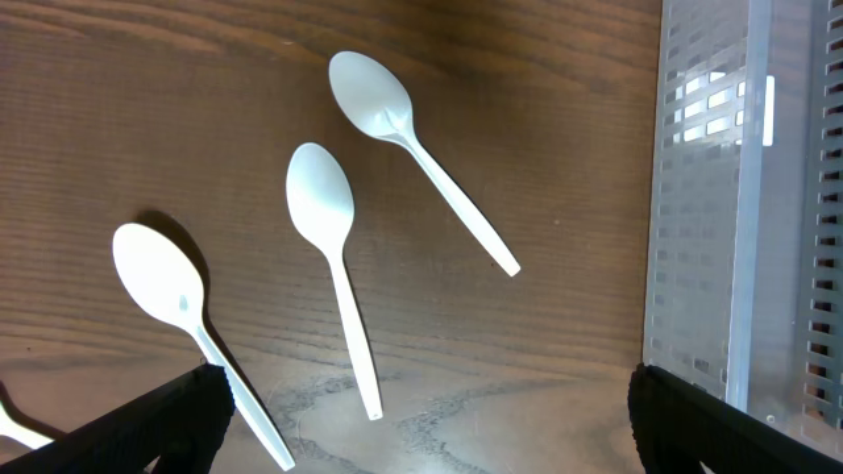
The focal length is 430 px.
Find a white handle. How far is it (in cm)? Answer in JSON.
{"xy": [352, 324], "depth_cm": 25.5}
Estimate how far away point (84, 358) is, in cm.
24.3
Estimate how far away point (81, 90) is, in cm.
24.0
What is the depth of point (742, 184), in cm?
20.4
